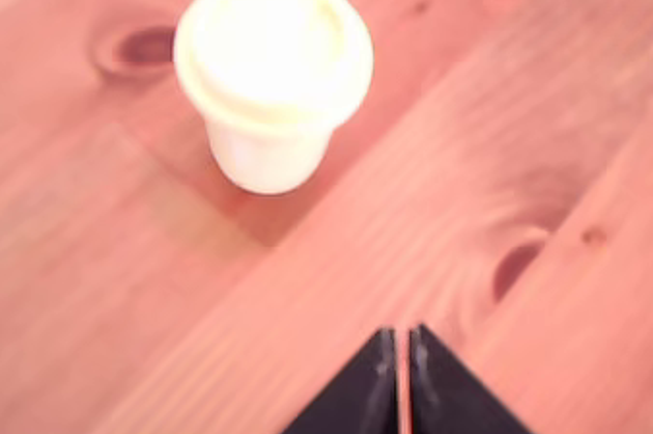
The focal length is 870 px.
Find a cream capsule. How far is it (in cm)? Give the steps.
Location: (273, 74)
Edges: (199, 113), (368, 31)
Size in the image = √((368 - 199)² + (113 - 31)²) = 188 px
Physical size ≈ 3.6 cm
Distance = focal length · physical size / size in the image = 870 · 3.6 / 188 = 16.7 cm
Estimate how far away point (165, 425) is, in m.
0.168
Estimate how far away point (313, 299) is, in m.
0.184
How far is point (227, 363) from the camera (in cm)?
17.5
